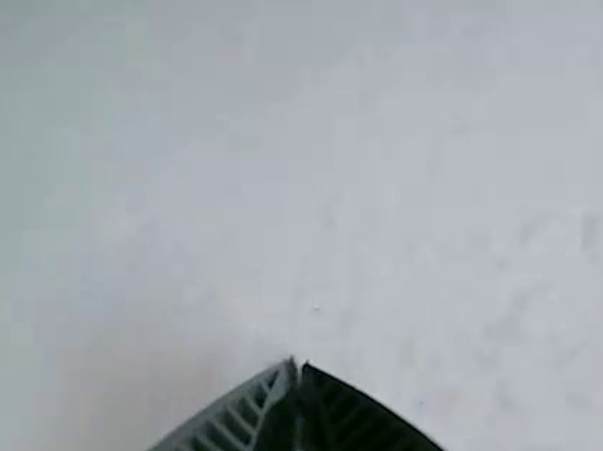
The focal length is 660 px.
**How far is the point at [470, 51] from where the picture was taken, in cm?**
24.4

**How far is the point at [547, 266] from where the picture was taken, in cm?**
19.6

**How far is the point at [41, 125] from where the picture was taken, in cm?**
27.0

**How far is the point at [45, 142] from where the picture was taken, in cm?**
26.4

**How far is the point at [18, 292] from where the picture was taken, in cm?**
23.0

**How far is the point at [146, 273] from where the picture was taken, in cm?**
22.4

